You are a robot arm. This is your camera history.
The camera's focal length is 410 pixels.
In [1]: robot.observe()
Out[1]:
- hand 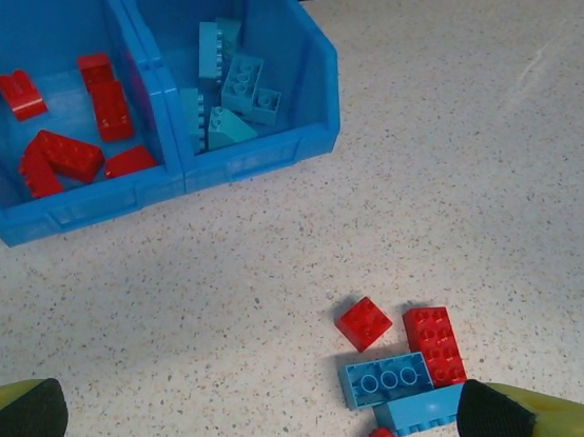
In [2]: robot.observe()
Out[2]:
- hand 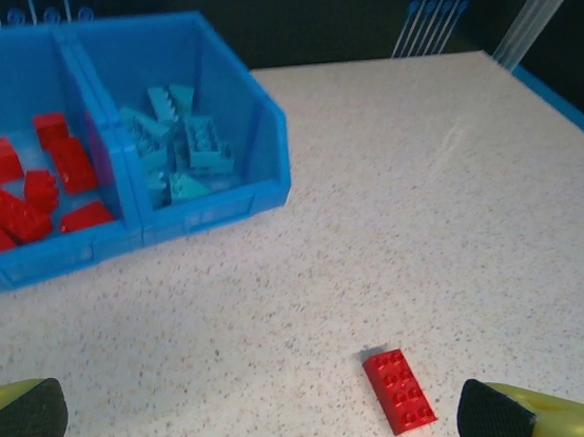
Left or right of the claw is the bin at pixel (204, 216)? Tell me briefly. Left, as far as I can tell.
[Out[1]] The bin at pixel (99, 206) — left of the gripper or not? Yes.
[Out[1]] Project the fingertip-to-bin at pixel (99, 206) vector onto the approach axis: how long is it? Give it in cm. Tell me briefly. Looks like 24.8 centimeters.
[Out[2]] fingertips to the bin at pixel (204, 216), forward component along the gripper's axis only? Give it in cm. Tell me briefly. Close to 28.5 centimeters.
